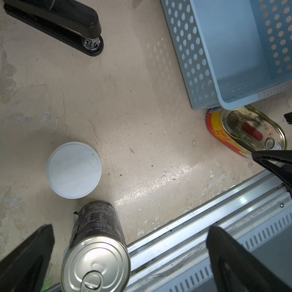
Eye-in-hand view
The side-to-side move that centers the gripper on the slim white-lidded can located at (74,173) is 0.07 m left.
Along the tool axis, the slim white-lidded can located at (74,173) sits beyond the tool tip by 0.10 m.
